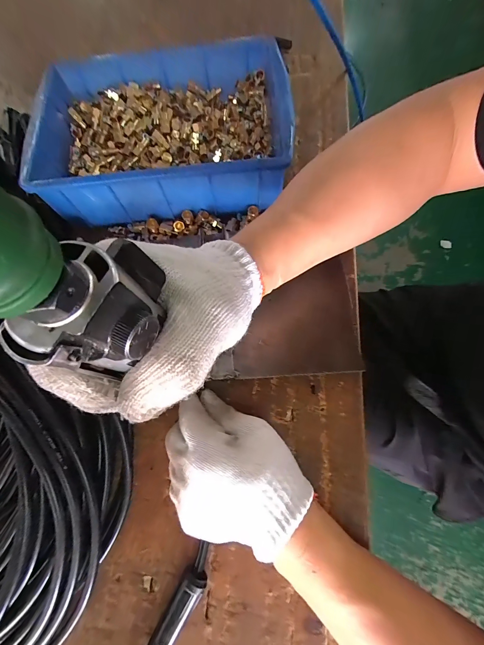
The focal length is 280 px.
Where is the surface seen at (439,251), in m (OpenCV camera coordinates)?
(0.792, -0.284, 1.123)

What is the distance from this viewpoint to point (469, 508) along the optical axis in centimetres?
35.2

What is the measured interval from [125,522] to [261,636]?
15.0 centimetres

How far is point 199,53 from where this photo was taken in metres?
0.343

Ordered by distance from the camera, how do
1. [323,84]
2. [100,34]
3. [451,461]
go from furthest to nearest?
[100,34]
[323,84]
[451,461]

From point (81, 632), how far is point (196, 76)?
2.003ft

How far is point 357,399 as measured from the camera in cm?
29.3

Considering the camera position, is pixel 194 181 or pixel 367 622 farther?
pixel 194 181

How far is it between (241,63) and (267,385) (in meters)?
0.398

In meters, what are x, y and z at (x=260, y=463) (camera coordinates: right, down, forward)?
(0.014, 0.107, 0.212)

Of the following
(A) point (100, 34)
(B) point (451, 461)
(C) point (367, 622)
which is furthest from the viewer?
(A) point (100, 34)

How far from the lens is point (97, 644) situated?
0.239 m

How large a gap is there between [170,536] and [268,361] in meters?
0.189

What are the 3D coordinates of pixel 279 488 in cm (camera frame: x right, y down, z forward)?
(2.9, 12.5, 21.0)

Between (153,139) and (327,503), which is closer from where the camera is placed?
(327,503)

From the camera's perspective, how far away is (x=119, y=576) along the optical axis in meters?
0.255

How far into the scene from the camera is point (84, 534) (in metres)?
0.230

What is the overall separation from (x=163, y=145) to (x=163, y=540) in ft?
1.466

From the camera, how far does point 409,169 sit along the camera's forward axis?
0.734 feet

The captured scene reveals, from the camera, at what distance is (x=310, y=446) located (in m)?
0.278

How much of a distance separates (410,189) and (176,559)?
386mm

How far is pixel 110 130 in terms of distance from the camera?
0.362 m
